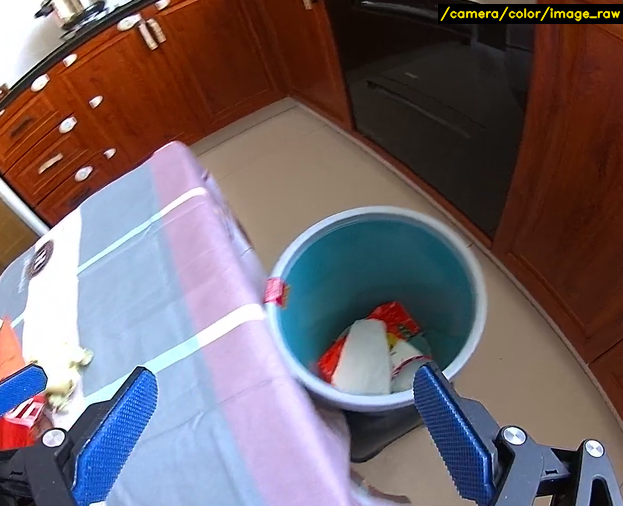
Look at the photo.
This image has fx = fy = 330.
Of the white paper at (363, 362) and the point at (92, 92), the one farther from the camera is the point at (92, 92).
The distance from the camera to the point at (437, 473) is 53.2cm.
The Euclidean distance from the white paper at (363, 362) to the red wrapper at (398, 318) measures 10.9cm.
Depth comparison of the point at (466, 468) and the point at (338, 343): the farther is the point at (338, 343).
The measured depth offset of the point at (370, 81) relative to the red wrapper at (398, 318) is 26.0cm.
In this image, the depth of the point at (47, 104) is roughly 84.2cm.
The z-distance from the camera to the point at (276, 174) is 118.0cm.
